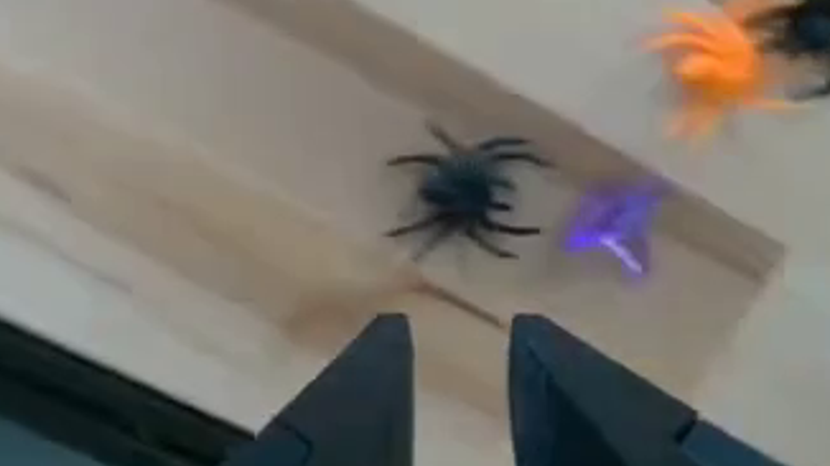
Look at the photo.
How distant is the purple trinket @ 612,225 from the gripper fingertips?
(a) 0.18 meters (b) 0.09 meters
b
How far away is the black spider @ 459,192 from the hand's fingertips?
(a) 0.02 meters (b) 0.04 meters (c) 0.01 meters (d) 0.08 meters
d
